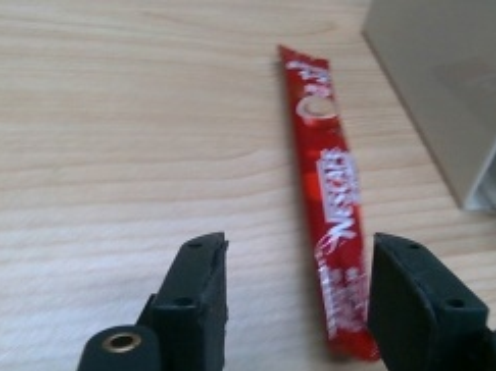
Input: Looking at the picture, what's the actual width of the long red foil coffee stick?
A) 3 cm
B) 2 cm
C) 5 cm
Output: B
